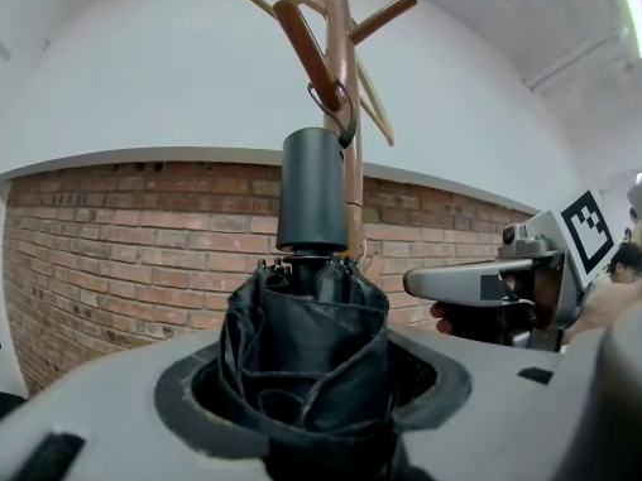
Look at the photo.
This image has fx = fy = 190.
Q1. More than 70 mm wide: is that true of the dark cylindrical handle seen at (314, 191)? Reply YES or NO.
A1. NO.

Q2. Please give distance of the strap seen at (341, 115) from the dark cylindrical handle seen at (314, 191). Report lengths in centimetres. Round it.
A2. 9 cm.

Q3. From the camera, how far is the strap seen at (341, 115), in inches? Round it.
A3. 5 in.

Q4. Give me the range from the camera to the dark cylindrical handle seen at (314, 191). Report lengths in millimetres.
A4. 94 mm.

